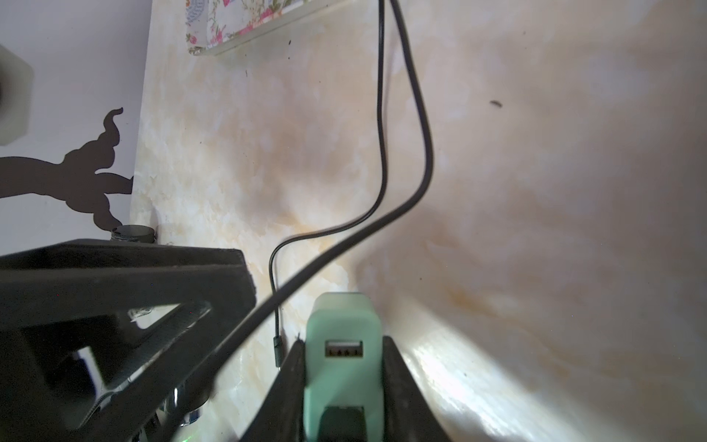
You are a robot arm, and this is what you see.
(1) Is it the green charger located at <344, 322> or the point at <212, 161> that's closer to the camera?
Solution: green charger located at <344, 322>
(2) Is it the point at <290, 101> or the point at <594, 415> that's closer to the camera?
Solution: point at <594, 415>
(3) Camera distance of the point at <448, 204> in centimetres? No need to be exact. Number only.
Solution: 11
(4) Would you say the point at <576, 344> lies more than 20 cm from where the camera is? True or false?
Solution: False
(5) The point at <573, 78> — depth in centimetres? No need to be exact. Number only.
Solution: 8
(6) the depth at the point at <438, 142> in centimetres? No need to be exact. Number only.
Solution: 11
(7) how far apart the green charger located at <344, 322> and the point at <594, 415>
(in centimetres) No need to be exact. Number only.
Solution: 9
(8) What distance separates the point at <212, 161> from the point at <448, 204> in centimetres? No need to be exact. Number only.
Solution: 21
